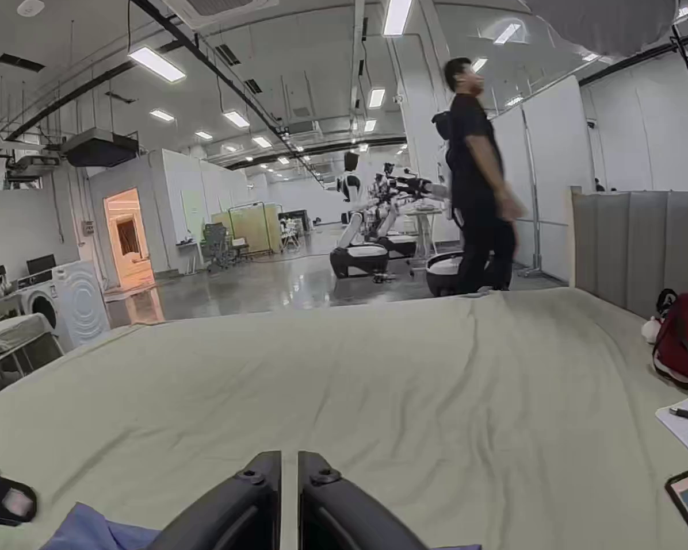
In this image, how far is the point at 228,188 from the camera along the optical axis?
7605 millimetres

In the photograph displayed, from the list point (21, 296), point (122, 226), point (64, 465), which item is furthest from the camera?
point (122, 226)

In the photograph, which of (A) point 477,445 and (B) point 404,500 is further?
(A) point 477,445

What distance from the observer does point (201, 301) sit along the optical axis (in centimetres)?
413.2

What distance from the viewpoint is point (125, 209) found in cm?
664.8

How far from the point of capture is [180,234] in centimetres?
672.3

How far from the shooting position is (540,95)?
2.486 m

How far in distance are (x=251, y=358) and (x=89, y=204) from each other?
27.516 feet

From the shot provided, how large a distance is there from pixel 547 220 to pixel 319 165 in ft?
19.537

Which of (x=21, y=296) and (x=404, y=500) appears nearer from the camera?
(x=404, y=500)

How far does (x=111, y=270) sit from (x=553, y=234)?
8570mm

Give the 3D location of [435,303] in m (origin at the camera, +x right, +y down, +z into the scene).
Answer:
(0.313, 0.092, 1.095)

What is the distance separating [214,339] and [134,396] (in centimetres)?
36.9

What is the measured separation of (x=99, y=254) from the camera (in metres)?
6.534

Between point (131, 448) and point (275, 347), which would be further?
point (275, 347)

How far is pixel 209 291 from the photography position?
4782mm

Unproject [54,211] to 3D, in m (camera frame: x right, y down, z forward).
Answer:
(-6.828, -1.848, 5.685)

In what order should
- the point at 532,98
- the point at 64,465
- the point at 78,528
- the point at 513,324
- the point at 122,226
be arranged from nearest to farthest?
the point at 78,528
the point at 64,465
the point at 513,324
the point at 532,98
the point at 122,226

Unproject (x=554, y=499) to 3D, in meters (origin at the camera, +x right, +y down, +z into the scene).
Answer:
(0.259, 0.242, 0.269)

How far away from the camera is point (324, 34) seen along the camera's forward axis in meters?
5.890

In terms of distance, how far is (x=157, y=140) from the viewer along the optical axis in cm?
710.4

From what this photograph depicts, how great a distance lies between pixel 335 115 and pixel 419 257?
5140mm

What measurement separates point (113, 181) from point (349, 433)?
332.69 inches
